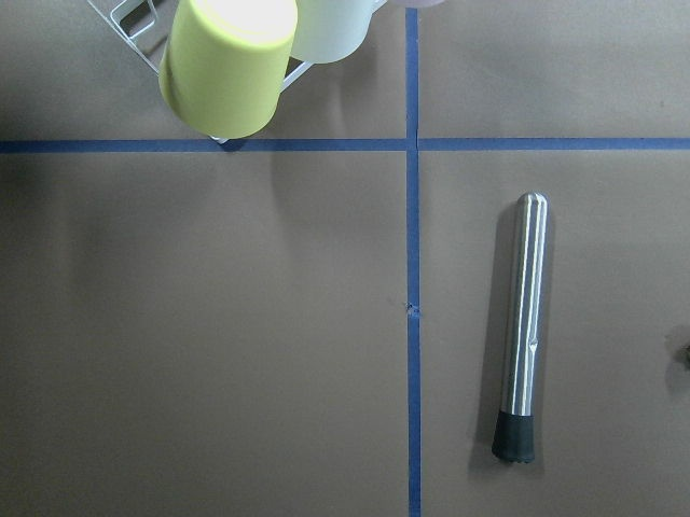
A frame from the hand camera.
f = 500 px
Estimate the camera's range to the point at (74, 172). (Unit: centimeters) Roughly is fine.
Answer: 40 cm
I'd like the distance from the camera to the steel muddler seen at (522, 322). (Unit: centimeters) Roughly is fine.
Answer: 39 cm
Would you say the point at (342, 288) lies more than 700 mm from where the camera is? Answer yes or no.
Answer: No
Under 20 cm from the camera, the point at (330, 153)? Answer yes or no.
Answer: No
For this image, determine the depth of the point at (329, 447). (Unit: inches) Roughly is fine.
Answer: 16 in
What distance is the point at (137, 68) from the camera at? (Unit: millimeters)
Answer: 397 mm
